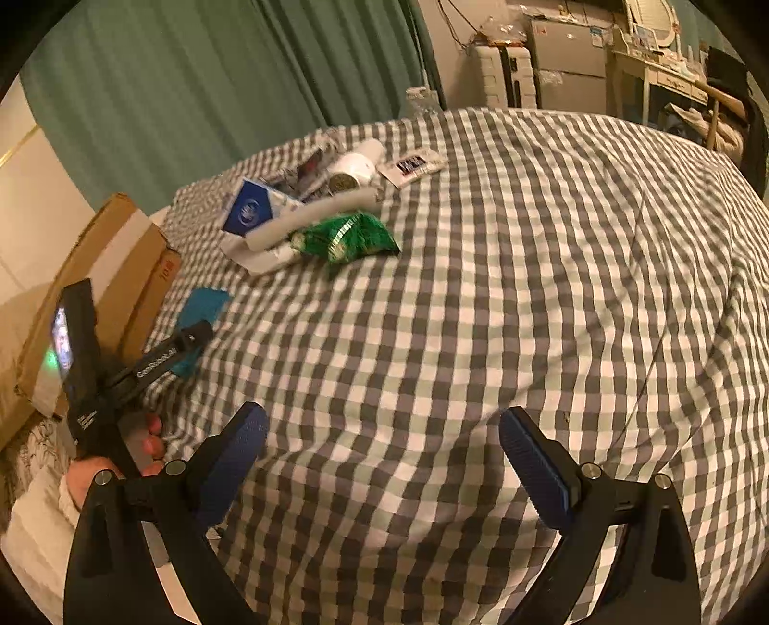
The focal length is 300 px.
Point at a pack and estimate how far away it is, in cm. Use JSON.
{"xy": [204, 307], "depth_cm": 26.3}
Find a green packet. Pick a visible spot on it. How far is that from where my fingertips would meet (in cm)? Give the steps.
Where the fingertips would meet: at (387, 403), depth ≈ 12.9 cm
Green packet: at (348, 237), depth ≈ 20.5 cm
Ahead = object depth - fingertip depth = 20.5 - 12.9 = 7.6 cm
Right of the fingertips ≈ -2.7 cm
Down from the fingertips ≈ -9.7 cm
Total distance = √(ahead² + right² + down²) = √(7.6² + (-2.7)² + (-9.7)²) = 12.6 cm
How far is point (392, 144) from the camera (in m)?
0.319
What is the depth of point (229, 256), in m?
0.293
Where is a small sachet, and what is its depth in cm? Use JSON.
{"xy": [411, 166], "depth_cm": 27.9}
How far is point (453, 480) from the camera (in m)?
0.123
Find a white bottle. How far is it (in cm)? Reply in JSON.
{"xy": [353, 168], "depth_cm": 25.2}
